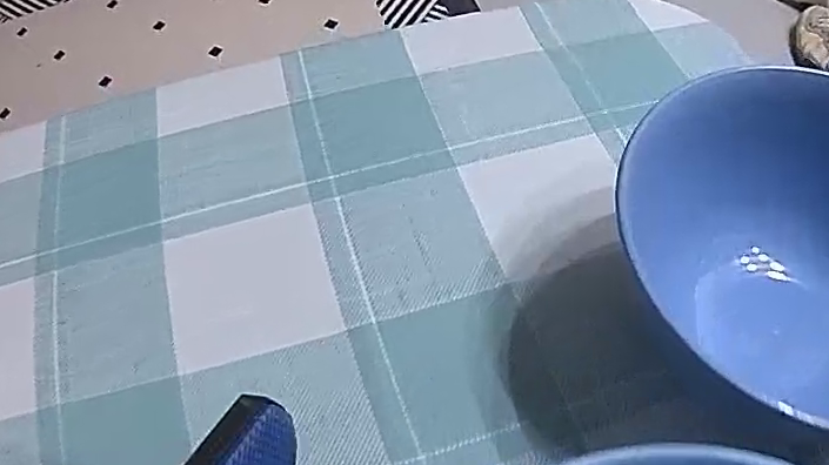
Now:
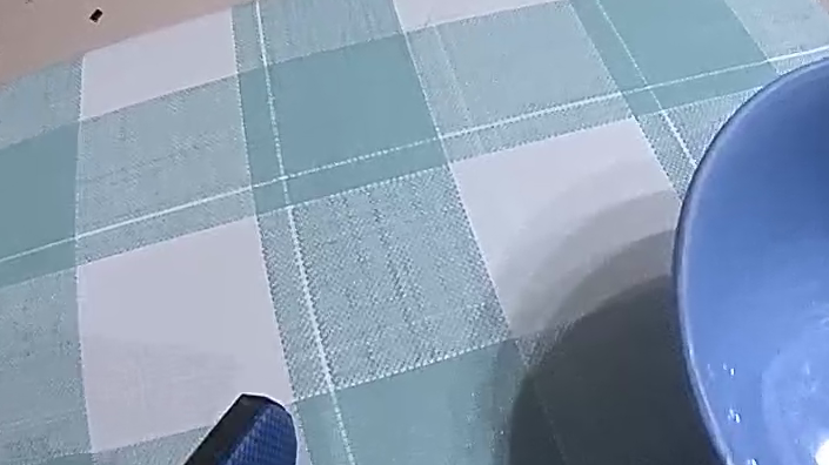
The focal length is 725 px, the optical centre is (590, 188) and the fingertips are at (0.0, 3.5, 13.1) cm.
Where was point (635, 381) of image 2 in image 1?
[602, 307]
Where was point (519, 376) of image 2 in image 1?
[514, 309]
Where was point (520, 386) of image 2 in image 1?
[515, 316]
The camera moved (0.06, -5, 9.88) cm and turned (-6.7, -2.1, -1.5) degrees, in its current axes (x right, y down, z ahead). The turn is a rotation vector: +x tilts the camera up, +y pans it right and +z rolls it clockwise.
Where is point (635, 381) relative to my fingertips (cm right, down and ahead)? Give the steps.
Same point in image 1: (602, 307)
Lens distortion: small
With the camera's turn undone = (602, 307) rotated by (6.7, 2.1, 1.5) degrees = (626, 222)
Disparity in y = 222 - 381 = -159 px
Pixels from centre = 222 - 188 = 34 px
Depth = (focal length × move down - pixels from centre × move ahead) / disparity = (725 × (-5) - 34 × 9.88) / (-159) = (-3625 - 335.92) / (-159) = -3960.92 / (-159) = 24.9 cm
Right of the camera ≈ 1.6 cm
Down from the camera ≈ 6.8 cm
From the fingertips = (right, down, depth) - fingertips = (1.6, 6.8, 24.9) - (0.0, 3.5, 13.1) = (1.6, 3.3, 11.8) cm
Between the fingers? no
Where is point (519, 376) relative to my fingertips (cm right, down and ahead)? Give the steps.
Same point in image 1: (514, 309)
Lens distortion: small
With the camera's turn undone = (514, 309) rotated by (6.7, 2.1, 1.5) degrees = (540, 221)
Disparity in y = 221 - 376 = -155 px
Pixels from centre = 221 - 188 = 33 px
Depth = (focal length × move down - pixels from centre × move ahead) / disparity = (725 × (-5) - 33 × 9.88) / (-155) = (-3625 - 326.04) / (-155) = -3951.04 / (-155) = 25.5 cm
Right of the camera ≈ -2.6 cm
Down from the camera ≈ 6.8 cm
From the fingertips = (right, down, depth) - fingertips = (-2.6, 6.8, 25.5) - (0.0, 3.5, 13.1) = (-2.6, 3.3, 12.4) cm
Between the fingers? no
